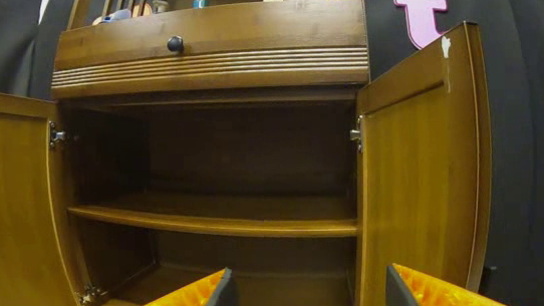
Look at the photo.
In camera coordinates, the bare inner shelf near 220,216 has a depth of 23 in.
The distance from the camera to point 365,110 is 17 in.
The camera's distance to point 508,35 is greater than its distance to point 202,215 by 11 in.
As for point 333,211 and point 422,279, the farther away is point 333,211.
Seen from the camera, point 339,289 lies at a depth of 32 in.
